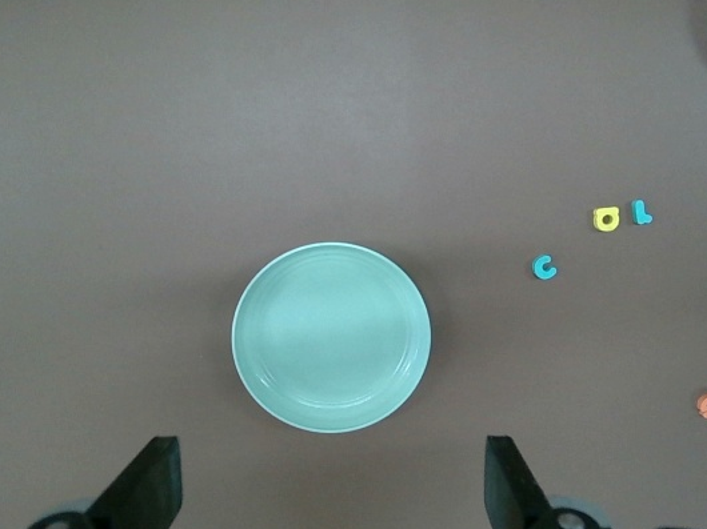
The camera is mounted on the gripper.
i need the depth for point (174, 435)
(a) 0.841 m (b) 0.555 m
b
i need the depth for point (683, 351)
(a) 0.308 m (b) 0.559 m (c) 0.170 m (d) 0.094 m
b
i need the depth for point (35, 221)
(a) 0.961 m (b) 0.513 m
b
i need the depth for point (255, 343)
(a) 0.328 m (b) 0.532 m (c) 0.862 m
b
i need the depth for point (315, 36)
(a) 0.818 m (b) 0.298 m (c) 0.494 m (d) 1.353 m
c
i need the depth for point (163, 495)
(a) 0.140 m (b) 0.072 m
a
